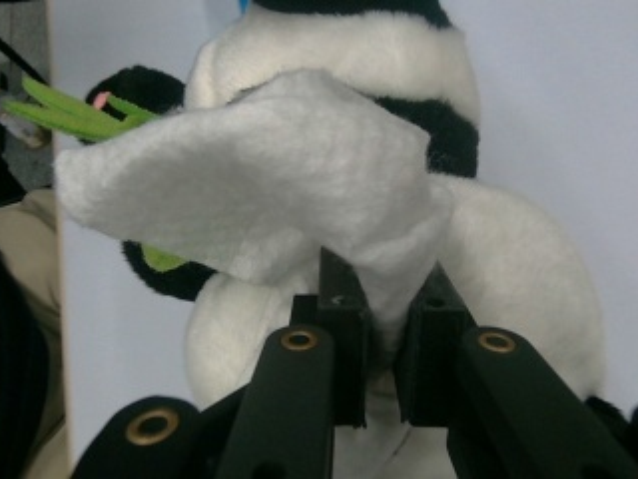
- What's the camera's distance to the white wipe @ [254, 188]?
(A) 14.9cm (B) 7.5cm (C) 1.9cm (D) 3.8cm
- B
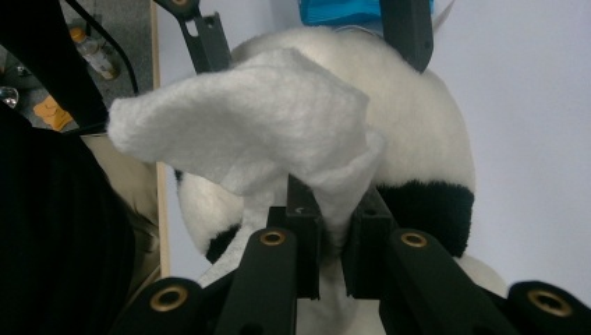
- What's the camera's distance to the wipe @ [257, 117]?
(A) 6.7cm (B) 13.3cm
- A
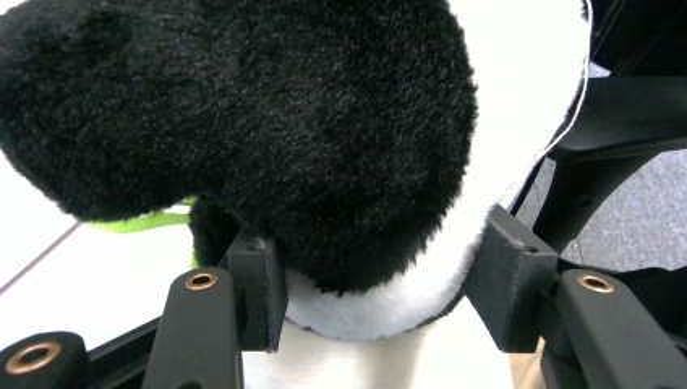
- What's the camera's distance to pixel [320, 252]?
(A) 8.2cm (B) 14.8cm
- A
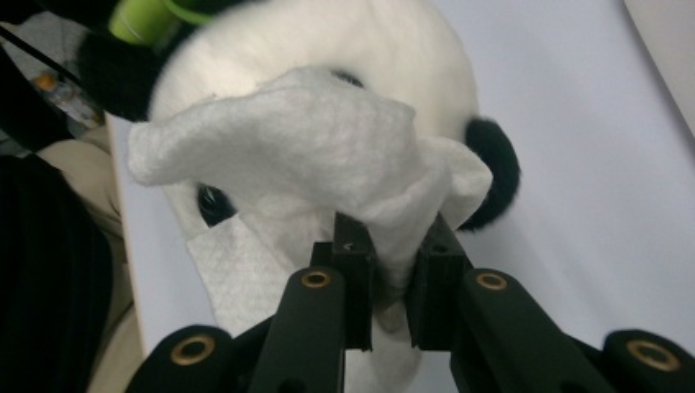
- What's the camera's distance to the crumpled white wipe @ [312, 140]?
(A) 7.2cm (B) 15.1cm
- A
